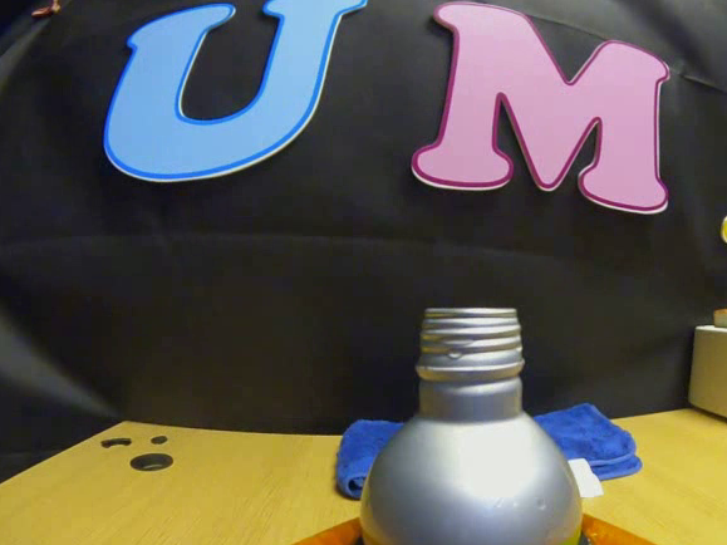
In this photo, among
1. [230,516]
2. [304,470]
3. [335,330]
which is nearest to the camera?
[230,516]

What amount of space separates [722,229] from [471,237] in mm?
430

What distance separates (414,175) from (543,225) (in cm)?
16.3

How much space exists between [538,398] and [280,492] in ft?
1.149

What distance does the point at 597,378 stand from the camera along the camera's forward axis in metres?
0.471

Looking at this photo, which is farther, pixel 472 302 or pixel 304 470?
pixel 472 302

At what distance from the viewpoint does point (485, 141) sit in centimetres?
41.4

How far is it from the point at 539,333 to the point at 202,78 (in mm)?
557

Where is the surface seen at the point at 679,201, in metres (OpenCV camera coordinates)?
(0.428, -0.137, 0.439)

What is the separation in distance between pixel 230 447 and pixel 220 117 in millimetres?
430

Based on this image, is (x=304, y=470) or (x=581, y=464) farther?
(x=304, y=470)

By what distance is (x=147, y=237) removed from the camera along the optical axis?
0.425 metres

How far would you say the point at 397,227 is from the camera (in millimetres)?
432

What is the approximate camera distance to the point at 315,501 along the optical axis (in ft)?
1.019

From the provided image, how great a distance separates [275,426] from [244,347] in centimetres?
12.3

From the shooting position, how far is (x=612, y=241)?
446 millimetres

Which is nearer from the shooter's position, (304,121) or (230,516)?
(230,516)

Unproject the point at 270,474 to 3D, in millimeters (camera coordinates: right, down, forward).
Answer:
(-112, 227, 371)

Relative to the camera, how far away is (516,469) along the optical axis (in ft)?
0.252

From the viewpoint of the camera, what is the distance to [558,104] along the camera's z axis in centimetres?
41.1

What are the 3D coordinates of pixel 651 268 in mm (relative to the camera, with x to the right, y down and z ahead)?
(386, -21, 456)

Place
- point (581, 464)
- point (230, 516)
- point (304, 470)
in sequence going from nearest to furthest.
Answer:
1. point (230, 516)
2. point (581, 464)
3. point (304, 470)

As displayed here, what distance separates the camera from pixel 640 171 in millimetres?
420
